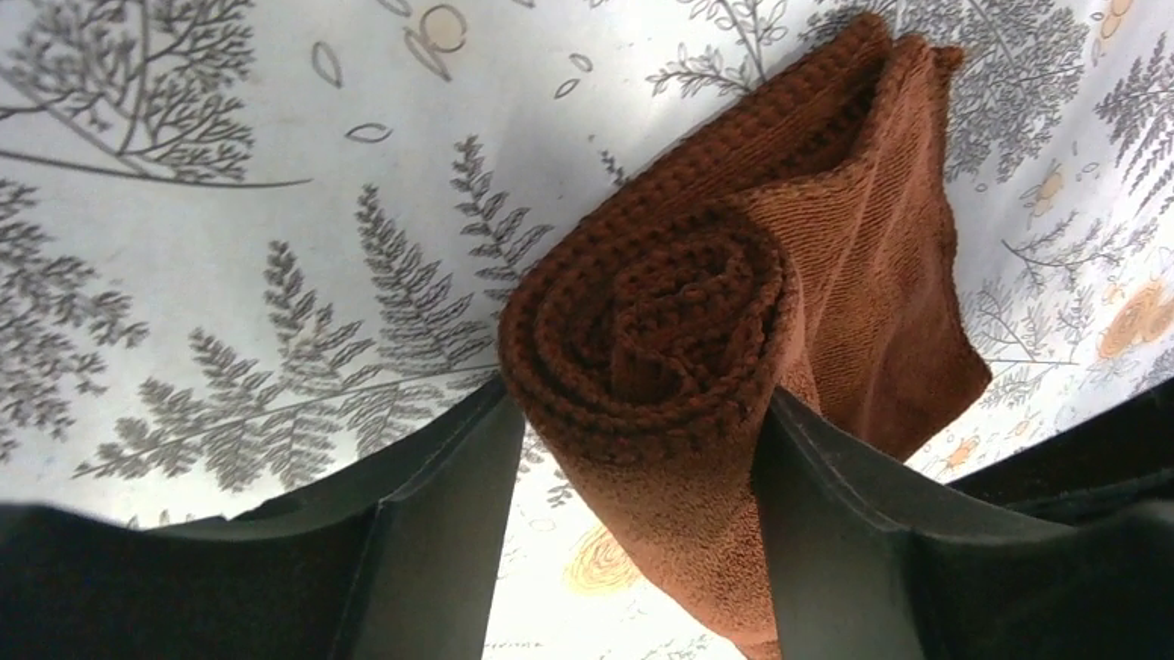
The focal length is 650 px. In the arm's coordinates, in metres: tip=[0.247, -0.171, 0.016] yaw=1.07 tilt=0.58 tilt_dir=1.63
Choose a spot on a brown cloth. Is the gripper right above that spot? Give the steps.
Brown cloth: pixel (751, 277)
Spot straight below the gripper: (633, 388)
Offset right in the image ~ 0.022 m
Offset up in the image ~ 0.029 m
Image right, in the arm's axes = (cos(yaw), sin(yaw)) = (cos(1.07), sin(1.07)) = (0.480, 0.877)
Image up, in the arm's axes = (-sin(yaw), cos(yaw)) = (-0.877, 0.480)
Move = offset right * image right + offset up * image up = 0.022 * (0.480, 0.877) + 0.029 * (-0.877, 0.480) = (-0.015, 0.033) m
Goal = tip + move = (0.247, -0.171) + (-0.015, 0.033) = (0.232, -0.138) m
Distance to move = sqrt((-0.015)**2 + 0.033**2) = 0.036 m
Lined up (within 0.02 m)? 0.036 >= 0.02, so no
